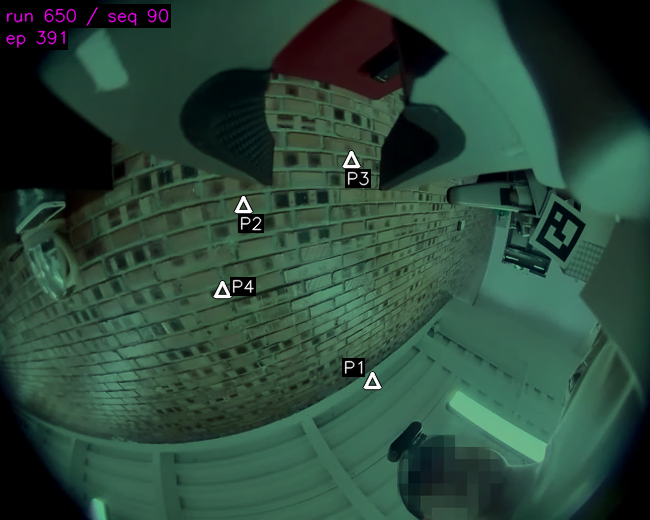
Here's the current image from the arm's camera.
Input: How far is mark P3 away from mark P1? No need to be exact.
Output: 172 centimetres
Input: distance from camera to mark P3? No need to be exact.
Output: 53 centimetres
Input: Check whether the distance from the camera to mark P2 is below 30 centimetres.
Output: no
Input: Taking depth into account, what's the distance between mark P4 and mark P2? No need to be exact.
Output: 30 centimetres
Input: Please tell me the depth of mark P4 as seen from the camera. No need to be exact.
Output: 47 centimetres
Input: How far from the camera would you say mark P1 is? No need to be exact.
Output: 122 centimetres
